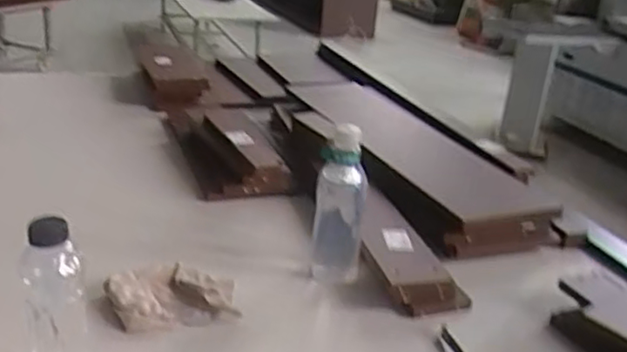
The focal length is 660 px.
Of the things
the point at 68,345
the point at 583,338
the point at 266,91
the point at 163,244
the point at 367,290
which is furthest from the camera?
the point at 266,91

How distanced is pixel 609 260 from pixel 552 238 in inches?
5.80

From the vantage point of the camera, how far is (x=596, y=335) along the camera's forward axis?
2.964 ft

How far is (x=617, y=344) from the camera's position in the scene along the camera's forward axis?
0.880 meters

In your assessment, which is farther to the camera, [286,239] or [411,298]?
[286,239]

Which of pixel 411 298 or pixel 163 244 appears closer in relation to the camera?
pixel 411 298

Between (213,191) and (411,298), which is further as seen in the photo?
(213,191)

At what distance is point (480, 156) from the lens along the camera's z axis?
1.543 meters

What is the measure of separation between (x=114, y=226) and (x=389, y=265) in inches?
21.69

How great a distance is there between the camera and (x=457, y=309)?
1.017 metres

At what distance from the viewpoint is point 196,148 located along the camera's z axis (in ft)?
4.871

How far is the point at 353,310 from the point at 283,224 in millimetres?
268

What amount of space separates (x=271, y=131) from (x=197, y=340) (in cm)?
82.0

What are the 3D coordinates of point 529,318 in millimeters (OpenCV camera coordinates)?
(328, 217, 1011)

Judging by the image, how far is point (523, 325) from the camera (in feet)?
3.299

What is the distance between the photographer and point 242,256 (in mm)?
1113

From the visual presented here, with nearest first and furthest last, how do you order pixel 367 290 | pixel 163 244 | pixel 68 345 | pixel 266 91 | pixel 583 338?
1. pixel 68 345
2. pixel 583 338
3. pixel 367 290
4. pixel 163 244
5. pixel 266 91

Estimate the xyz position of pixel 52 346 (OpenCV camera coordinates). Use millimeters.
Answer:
(-294, 192, 748)

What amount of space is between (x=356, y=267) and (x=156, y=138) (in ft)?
2.458

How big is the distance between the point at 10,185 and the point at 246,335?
34.17 inches

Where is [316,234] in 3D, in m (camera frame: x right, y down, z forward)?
(0.005, 0.098, 1.106)

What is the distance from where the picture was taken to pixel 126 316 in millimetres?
889

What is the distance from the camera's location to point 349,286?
42.34 inches
